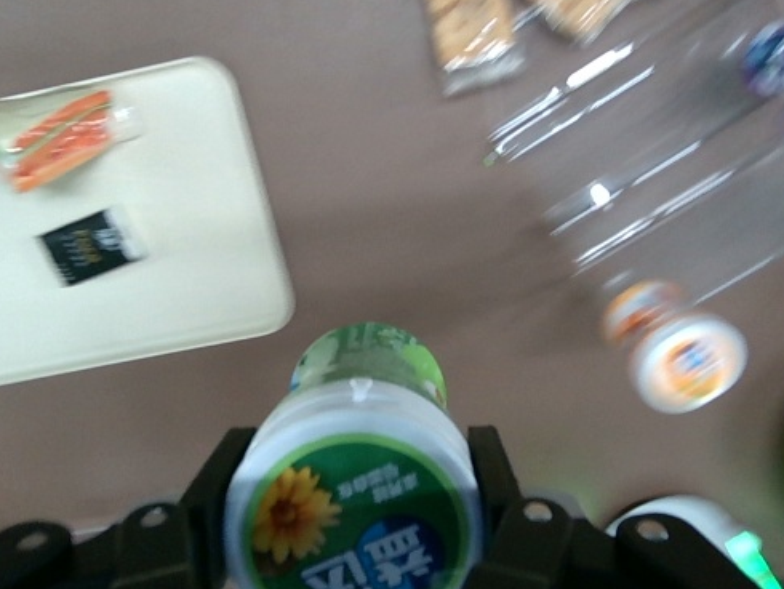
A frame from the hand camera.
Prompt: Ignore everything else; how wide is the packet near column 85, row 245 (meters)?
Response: 0.054 meters.

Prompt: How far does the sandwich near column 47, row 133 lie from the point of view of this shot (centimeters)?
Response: 48.7 centimeters.

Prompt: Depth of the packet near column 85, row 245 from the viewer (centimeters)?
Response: 57.5 centimeters.

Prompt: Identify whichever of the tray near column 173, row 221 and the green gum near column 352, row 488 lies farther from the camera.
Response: The tray.

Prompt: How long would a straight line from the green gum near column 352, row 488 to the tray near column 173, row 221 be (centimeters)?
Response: 50.9 centimeters.

